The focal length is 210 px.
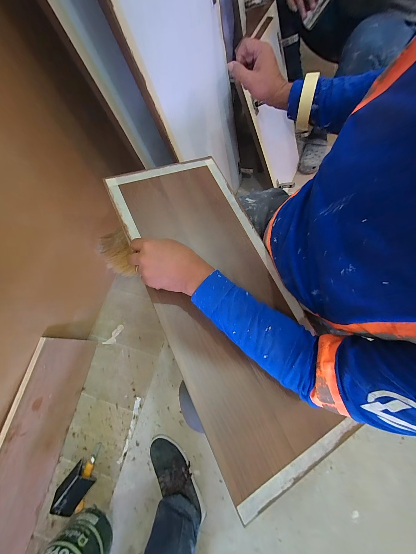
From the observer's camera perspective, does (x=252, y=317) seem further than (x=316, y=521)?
No

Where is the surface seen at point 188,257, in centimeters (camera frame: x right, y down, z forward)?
(-3.2, -3.3, 34.3)

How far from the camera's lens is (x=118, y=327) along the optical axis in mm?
841

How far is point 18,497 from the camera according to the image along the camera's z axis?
594mm

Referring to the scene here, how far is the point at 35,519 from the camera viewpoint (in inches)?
25.72

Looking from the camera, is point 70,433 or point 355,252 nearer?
point 355,252

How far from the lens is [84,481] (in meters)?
0.68

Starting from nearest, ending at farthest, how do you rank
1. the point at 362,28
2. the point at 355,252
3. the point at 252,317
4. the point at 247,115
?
the point at 355,252 < the point at 252,317 < the point at 362,28 < the point at 247,115

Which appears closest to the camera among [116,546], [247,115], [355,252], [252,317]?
[355,252]

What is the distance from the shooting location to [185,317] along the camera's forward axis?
0.38 metres

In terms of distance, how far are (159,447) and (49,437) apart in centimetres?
35.5

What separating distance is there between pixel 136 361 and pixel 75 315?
283mm

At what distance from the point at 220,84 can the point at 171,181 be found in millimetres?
442

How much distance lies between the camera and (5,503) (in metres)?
0.56

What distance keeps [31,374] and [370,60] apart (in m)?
1.32

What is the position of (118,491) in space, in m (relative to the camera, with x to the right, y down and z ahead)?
(-0.291, 0.701, 0.684)

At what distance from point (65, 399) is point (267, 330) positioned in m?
0.77

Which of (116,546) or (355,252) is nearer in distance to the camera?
(355,252)

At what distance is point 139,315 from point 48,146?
24.19 inches

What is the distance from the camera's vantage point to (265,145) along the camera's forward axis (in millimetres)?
788

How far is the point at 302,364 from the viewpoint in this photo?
29.7 cm

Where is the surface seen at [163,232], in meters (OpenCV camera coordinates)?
(-0.091, -0.092, 0.431)

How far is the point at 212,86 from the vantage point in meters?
0.66
